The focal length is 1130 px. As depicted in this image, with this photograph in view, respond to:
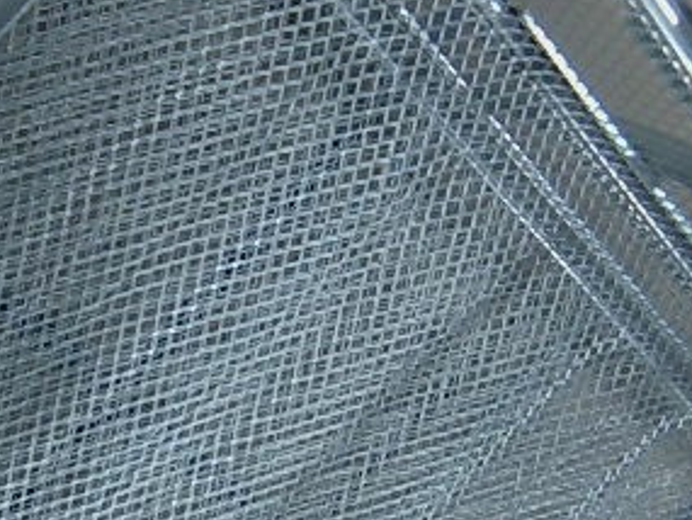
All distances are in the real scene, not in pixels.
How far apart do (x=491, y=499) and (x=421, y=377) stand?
0.177 feet

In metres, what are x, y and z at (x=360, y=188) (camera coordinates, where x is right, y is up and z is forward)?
(0.004, 0.022, 0.367)

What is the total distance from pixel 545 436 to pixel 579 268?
0.06 meters

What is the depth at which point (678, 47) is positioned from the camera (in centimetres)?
21.9

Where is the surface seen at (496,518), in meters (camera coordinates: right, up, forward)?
(0.053, -0.092, 0.404)

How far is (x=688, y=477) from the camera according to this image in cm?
42.8

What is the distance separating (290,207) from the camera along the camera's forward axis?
1.181ft

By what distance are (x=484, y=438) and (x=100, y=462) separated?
0.439ft

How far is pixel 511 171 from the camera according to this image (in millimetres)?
379

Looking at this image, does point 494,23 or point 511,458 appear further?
point 511,458

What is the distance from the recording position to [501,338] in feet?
1.29

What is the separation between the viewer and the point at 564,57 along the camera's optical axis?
26.9 centimetres

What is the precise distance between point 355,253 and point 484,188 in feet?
0.16

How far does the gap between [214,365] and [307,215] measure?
0.06m

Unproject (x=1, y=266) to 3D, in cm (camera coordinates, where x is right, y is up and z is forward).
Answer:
(-10.6, -0.1, 33.9)

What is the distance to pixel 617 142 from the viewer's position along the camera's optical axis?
0.922 ft

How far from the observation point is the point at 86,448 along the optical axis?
0.35 meters

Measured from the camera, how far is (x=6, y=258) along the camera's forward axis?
33.9 centimetres

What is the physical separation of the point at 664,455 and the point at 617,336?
5.2 cm
